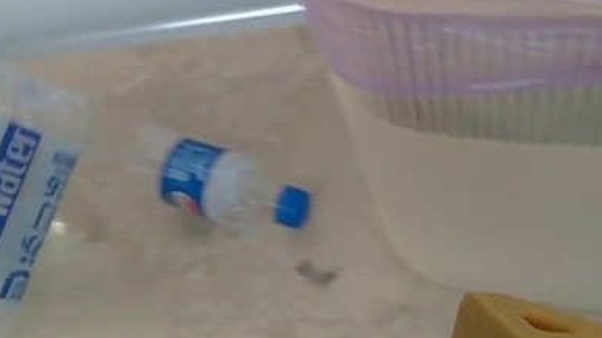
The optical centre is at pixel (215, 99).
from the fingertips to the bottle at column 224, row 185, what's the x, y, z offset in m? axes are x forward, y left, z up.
(0.376, -0.006, -0.031)

